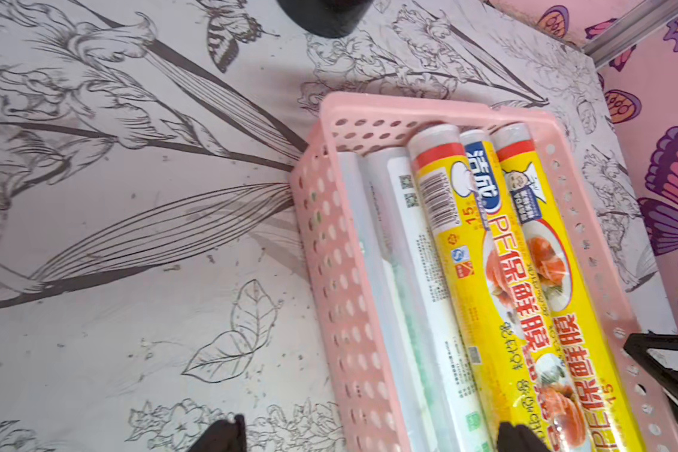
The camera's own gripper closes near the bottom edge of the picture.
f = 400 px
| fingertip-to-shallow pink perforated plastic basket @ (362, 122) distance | 0.19m |
